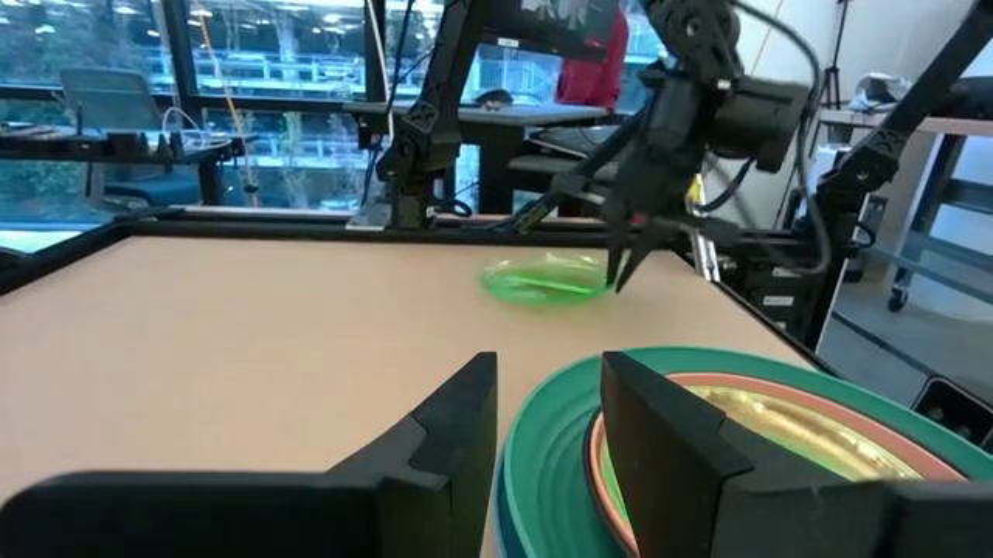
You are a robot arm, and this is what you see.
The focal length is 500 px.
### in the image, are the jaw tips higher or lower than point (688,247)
lower

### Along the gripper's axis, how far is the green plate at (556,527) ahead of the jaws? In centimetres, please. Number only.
7.8

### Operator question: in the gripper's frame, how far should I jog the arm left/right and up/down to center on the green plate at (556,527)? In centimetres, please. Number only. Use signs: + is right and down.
[1.4, 12.5]

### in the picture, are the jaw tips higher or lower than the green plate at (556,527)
higher

